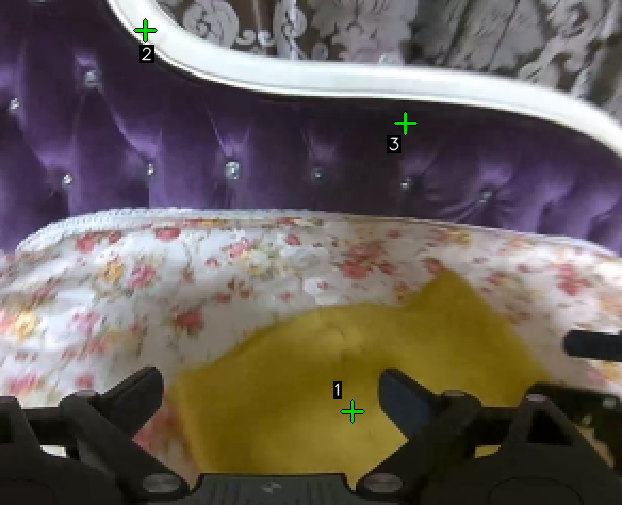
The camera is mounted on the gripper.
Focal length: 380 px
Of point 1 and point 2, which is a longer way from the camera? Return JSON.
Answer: {"value": "point 2"}
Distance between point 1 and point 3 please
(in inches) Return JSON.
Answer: {"value_in": 12.0}
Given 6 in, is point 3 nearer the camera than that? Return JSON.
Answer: {"value": false}
